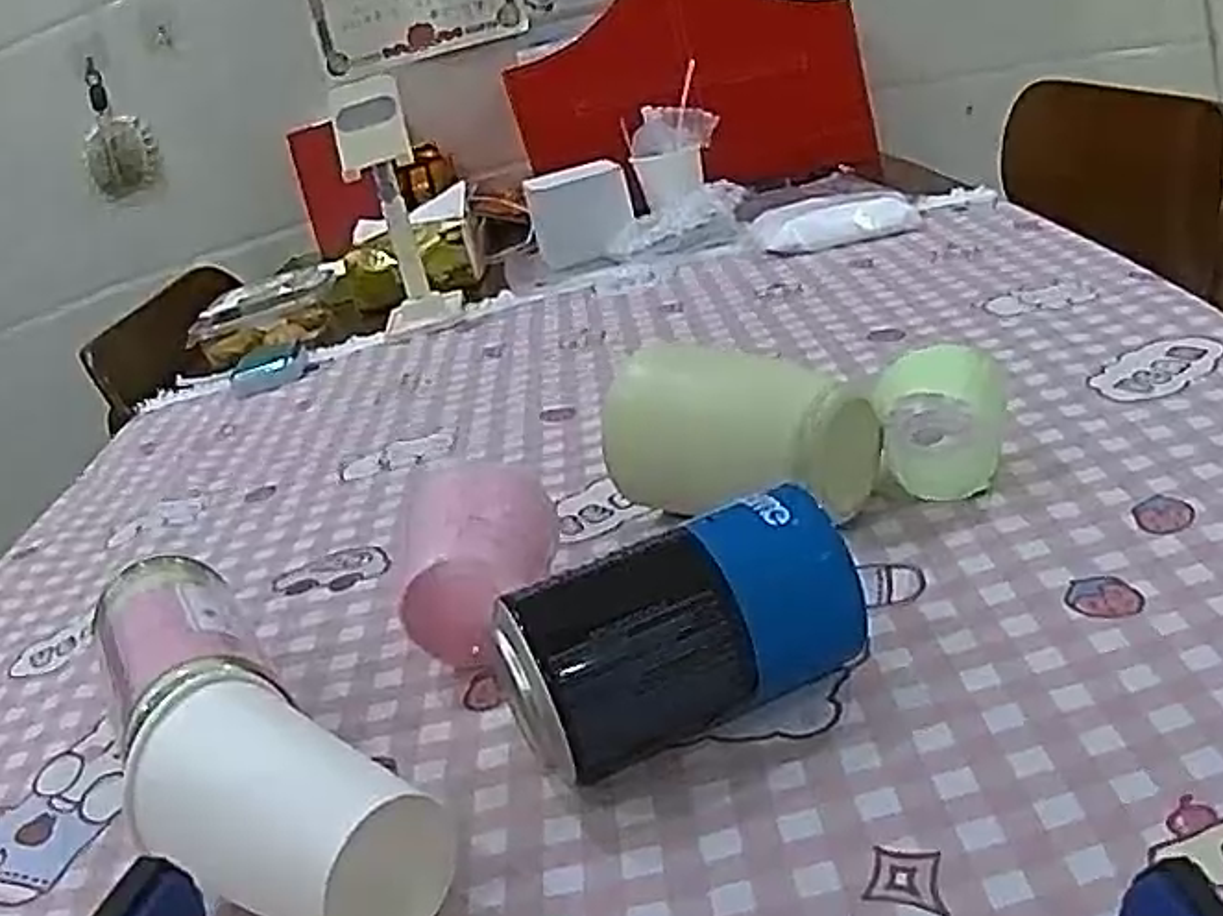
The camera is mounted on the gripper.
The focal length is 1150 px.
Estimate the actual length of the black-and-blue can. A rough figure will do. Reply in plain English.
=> The real-world length of the black-and-blue can comes to approximately 5 inches.
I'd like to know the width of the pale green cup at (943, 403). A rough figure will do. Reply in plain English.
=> The width of the pale green cup at (943, 403) is 2 inches.
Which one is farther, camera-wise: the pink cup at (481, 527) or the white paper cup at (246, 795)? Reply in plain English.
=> From the camera's viewpoint, the farther of the pink cup at (481, 527) and the white paper cup at (246, 795) is the pink cup.
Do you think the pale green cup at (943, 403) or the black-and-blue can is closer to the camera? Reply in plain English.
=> Between the pale green cup at (943, 403) and the black-and-blue can, the one that comes first in depth is the black-and-blue can.
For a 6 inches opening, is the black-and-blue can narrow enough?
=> Yes
